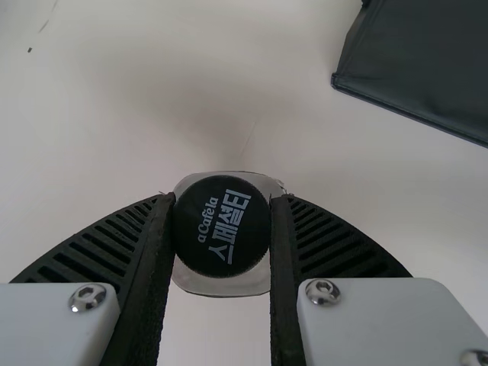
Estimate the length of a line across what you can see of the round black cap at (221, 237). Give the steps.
Physical size ≈ 3.7 cm
Edge pixels: (221, 175), (221, 277)
Size in the image = 277 - 175 = 102 px
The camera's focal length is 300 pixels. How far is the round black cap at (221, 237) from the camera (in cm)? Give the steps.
Distance from the camera = focal length × physical size / size in the image = 300 × 3.7 / 102 = 10.9 cm
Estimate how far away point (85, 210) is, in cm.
30.8
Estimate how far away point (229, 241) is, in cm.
10.8
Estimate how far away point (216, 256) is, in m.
0.109
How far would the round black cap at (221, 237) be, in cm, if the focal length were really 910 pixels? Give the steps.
Distance from the camera = focal length × physical size / size in the image = 910 × 3.7 / 102 = 33.0 cm
